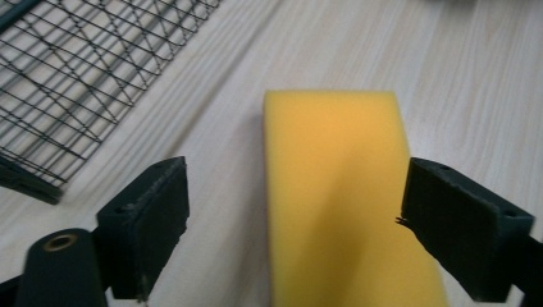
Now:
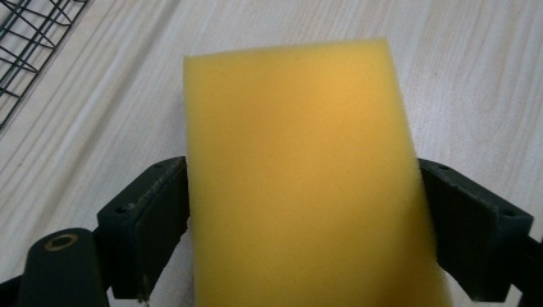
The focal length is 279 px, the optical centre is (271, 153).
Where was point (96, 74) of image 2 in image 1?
[186, 96]
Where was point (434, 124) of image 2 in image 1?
[423, 153]
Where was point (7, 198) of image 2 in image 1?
[116, 176]
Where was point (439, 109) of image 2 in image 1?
[426, 143]
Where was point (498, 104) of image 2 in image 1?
[466, 143]
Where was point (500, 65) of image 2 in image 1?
[466, 118]
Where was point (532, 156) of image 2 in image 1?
[488, 181]
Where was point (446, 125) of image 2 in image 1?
[431, 155]
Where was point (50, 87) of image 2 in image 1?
[152, 101]
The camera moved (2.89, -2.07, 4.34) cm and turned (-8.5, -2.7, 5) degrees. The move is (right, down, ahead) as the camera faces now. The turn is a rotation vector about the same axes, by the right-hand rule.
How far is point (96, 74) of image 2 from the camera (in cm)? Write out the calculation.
Same point in image 1: (186, 96)
Lens distortion: small
Without the rotation = (186, 96) rotated by (8.5, 2.7, -5) degrees = (190, 60)
Disparity in x = 190 - 96 = 94 px
Pixels from centre = 190 - 271 = -81 px
Depth = (focal length * move right - pixels from centre * move ahead) / disparity = (279 * 2.89 - (-81) * 4.34) / 94 = (806.31 - (-351.54)) / 94 = 1157.85 / 94 = 12.3 cm
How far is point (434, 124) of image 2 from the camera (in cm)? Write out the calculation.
Same point in image 1: (423, 153)
Lens distortion: small
Without the rotation = (423, 153) rotated by (8.5, 2.7, -5) degrees = (441, 96)
Disparity in y = 96 - 124 = -28 px
Pixels from centre = 96 - 153 = -57 px
Depth = (focal length * move down - pixels from centre * move ahead) / disparity = (279 * (-2.07) - (-57) * 4.34) / (-28) = (-577.53 - (-247.38)) / (-28) = -330.15 / (-28) = 11.8 cm
